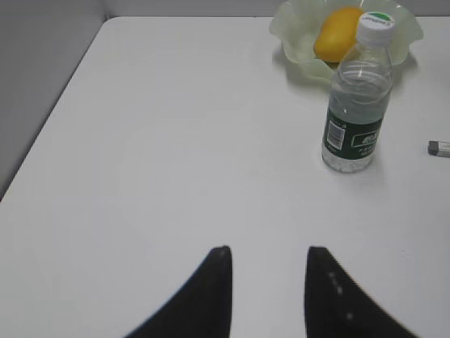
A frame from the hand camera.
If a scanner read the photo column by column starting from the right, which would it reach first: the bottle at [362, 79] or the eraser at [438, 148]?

The eraser

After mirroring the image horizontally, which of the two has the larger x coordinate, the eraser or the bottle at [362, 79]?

The bottle

